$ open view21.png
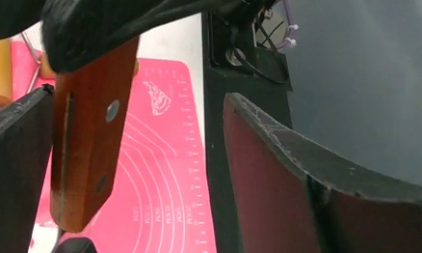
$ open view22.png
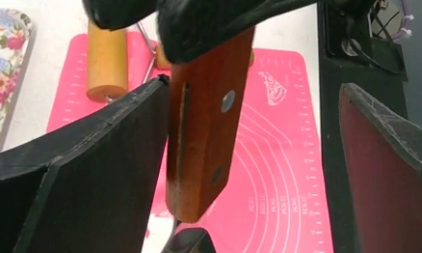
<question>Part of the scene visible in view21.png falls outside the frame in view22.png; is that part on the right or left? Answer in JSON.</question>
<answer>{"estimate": "right"}</answer>
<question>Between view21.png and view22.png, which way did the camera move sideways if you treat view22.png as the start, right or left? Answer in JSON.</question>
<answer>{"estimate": "right"}</answer>
